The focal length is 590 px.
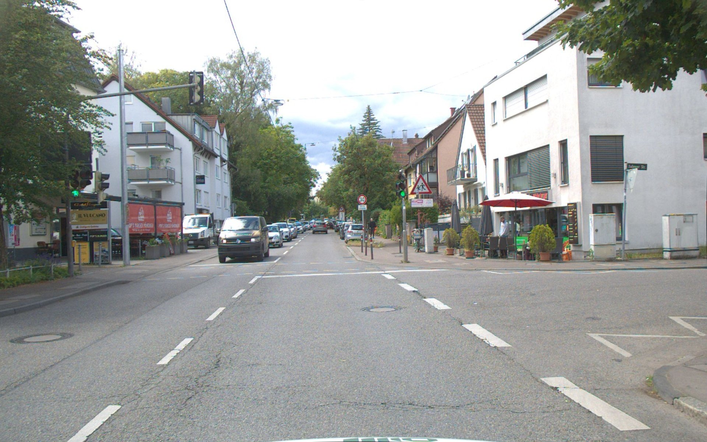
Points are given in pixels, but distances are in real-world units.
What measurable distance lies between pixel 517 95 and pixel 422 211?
13.7 metres

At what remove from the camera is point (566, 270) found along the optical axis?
17.7 metres

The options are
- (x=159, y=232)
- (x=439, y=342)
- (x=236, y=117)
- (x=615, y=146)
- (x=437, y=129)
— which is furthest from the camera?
(x=236, y=117)

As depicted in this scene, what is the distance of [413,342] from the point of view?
25.4 feet

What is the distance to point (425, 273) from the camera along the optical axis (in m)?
17.9

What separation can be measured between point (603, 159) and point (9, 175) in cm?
1939

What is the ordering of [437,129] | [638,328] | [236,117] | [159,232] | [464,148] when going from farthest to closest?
[236,117] → [437,129] → [464,148] → [159,232] → [638,328]

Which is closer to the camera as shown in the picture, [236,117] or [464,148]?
[464,148]

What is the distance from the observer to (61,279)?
57.7ft

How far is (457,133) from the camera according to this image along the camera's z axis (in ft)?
171

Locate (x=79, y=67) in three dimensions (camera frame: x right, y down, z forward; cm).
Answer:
(-682, -348, 1448)

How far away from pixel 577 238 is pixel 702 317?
1342 cm

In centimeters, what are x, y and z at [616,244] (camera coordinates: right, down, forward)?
(955, 94, 2210)

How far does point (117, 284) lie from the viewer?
1615 cm

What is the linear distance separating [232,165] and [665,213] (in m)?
56.3

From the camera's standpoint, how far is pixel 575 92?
871 inches

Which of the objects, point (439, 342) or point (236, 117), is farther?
point (236, 117)

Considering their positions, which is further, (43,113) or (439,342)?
(43,113)

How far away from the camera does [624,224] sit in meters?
22.4

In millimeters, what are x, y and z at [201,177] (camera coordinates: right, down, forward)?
(-13716, -3296, 51561)

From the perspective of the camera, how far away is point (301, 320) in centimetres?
963

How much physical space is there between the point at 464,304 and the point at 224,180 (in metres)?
52.2

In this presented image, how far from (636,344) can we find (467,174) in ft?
117
